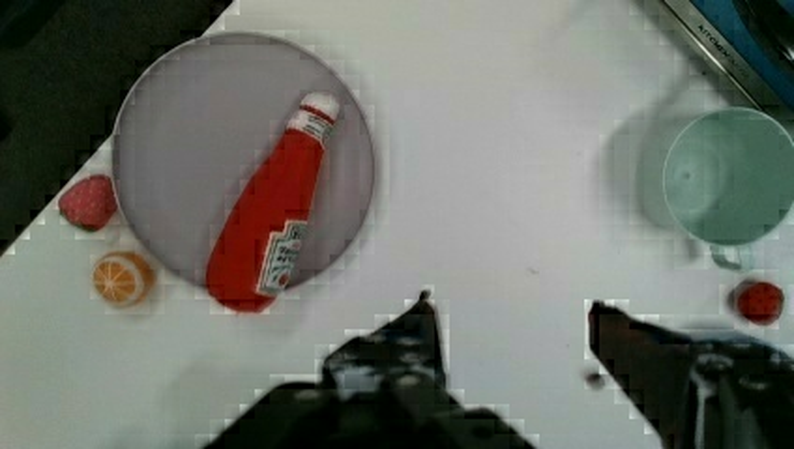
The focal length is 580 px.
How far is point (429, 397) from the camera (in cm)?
10.1
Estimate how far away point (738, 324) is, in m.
0.575
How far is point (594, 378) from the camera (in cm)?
57.4
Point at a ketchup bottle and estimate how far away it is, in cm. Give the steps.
Position in the image: (233, 275)
Edge pixels: (230, 308), (329, 96)
Span in the image = sqrt((329 - 230)^2 + (308 - 96)^2) = 234 px
True span ≈ 21.6 cm
Depth = focal length * true span / span in the image = 580 * 21.6 / 234 = 53.5 cm
